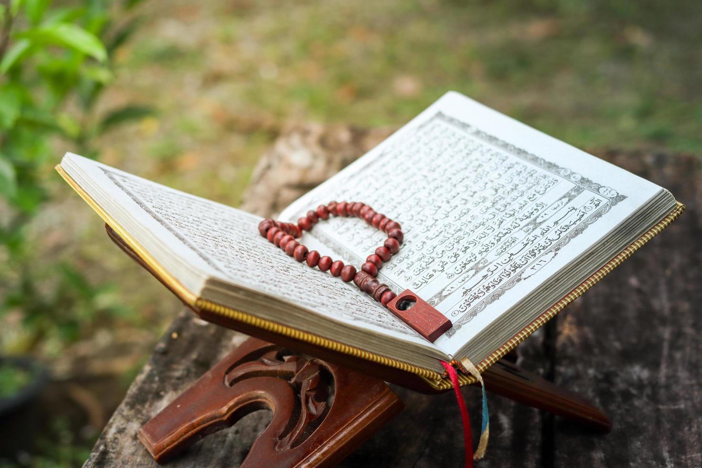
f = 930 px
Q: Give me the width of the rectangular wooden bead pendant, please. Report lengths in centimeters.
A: 1.7
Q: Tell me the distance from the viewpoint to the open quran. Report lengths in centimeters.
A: 56.3
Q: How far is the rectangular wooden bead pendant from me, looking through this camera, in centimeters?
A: 52.3
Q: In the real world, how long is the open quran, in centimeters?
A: 31.8
